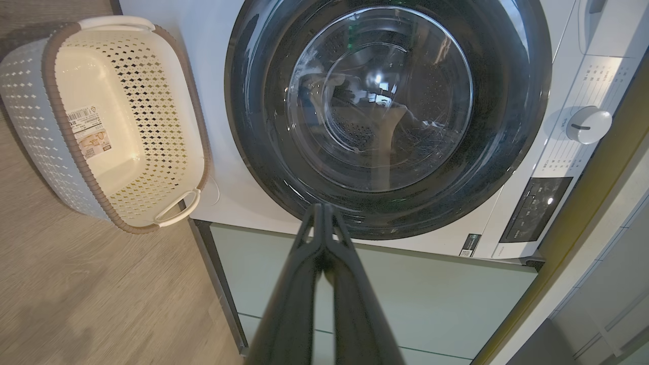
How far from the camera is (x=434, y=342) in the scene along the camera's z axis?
2.194 feet

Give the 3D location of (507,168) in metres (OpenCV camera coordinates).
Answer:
(0.281, -0.013, 0.373)

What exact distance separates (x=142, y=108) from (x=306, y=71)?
32.5cm

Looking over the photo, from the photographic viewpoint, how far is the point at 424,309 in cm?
60.9

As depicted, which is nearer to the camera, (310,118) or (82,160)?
(82,160)

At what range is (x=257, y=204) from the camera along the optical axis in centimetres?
56.1

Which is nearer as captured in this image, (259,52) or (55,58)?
(55,58)

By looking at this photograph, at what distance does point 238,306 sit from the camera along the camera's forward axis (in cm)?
81.5

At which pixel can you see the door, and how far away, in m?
(264, 151), 0.454 m

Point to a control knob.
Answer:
(587, 123)

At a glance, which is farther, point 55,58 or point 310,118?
point 310,118

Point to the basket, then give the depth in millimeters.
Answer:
(127, 100), 457 millimeters

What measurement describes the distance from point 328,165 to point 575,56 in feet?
1.314

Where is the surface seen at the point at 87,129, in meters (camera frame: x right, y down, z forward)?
(-0.397, -0.081, 0.402)

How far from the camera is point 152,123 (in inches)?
18.91

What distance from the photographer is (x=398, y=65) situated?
0.388 m

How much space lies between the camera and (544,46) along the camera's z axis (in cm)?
29.2

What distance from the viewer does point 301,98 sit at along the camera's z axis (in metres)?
0.442

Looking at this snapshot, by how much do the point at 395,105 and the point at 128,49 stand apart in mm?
447

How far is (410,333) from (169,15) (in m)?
0.903
